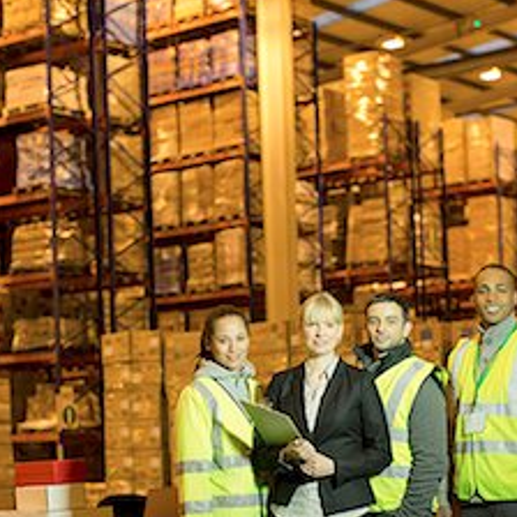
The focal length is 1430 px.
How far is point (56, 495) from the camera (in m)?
6.441
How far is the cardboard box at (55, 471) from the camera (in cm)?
648.0
